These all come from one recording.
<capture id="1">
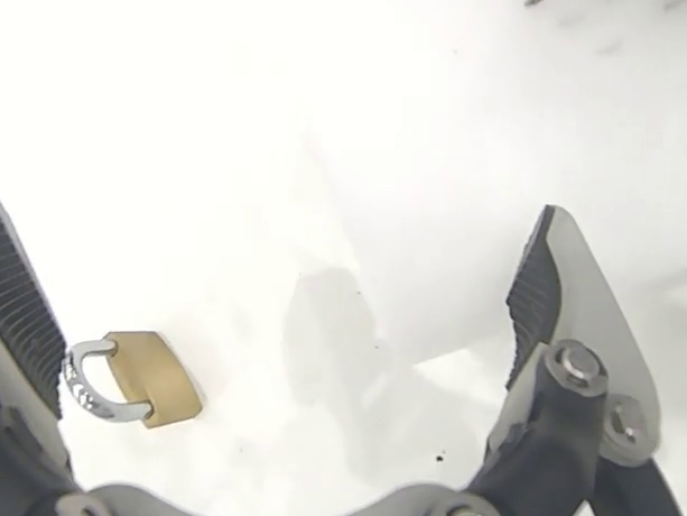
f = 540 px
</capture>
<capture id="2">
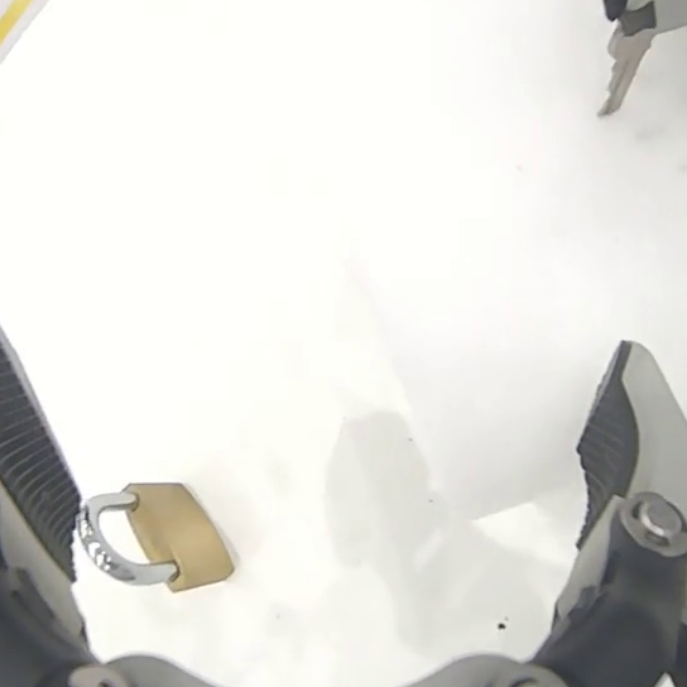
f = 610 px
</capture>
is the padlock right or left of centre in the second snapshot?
left
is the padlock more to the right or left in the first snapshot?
left
